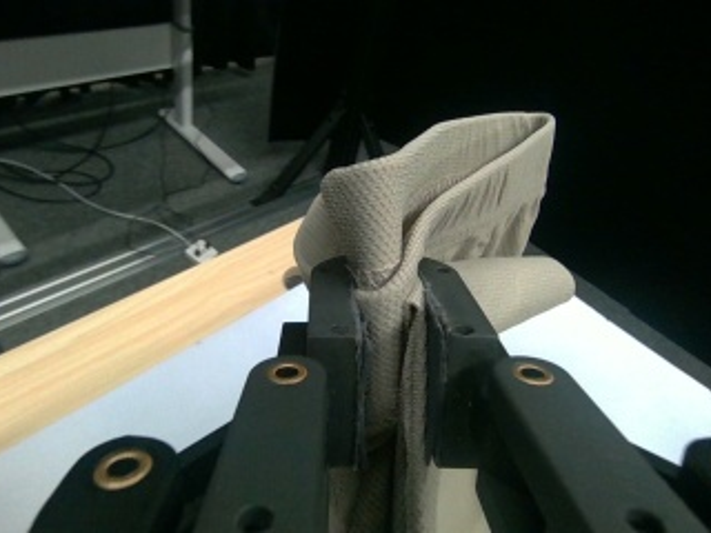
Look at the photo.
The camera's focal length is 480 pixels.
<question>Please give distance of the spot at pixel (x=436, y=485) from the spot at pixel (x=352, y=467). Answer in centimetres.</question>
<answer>1.7 centimeters</answer>
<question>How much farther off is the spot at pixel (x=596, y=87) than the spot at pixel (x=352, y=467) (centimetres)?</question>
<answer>97.1 centimeters</answer>
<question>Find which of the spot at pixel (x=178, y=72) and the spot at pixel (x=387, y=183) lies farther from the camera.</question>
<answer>The spot at pixel (x=178, y=72)</answer>
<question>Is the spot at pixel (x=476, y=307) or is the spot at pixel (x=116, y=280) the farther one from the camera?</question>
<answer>The spot at pixel (x=116, y=280)</answer>
